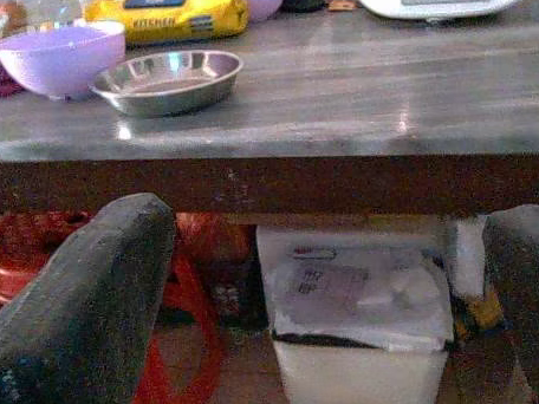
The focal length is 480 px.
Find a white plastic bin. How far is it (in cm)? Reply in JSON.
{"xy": [358, 315], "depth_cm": 84.6}
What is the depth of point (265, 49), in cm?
66.9
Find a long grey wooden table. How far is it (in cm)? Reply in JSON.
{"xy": [394, 90], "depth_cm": 47.4}
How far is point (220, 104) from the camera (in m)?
0.484
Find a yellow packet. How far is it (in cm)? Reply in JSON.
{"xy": [170, 18], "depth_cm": 70.3}
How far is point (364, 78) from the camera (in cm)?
51.6
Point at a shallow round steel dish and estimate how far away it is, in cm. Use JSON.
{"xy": [166, 80], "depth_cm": 54.7}
